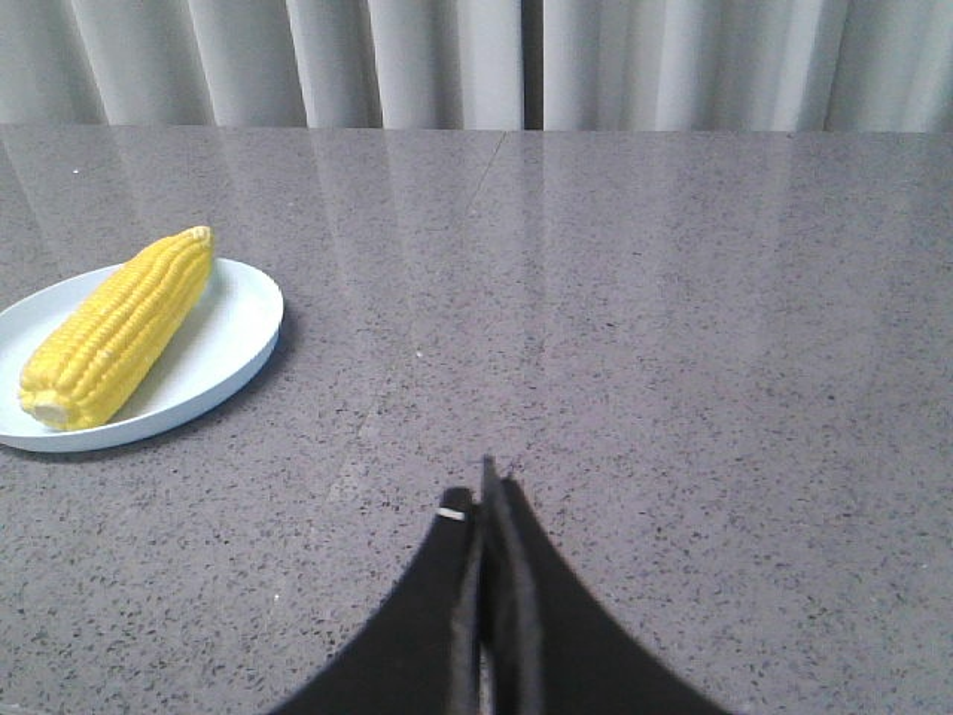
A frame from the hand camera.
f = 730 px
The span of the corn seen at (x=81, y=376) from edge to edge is 4.9 cm.
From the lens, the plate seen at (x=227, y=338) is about 44.8 cm away.
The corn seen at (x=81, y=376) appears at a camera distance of 36.3 cm.
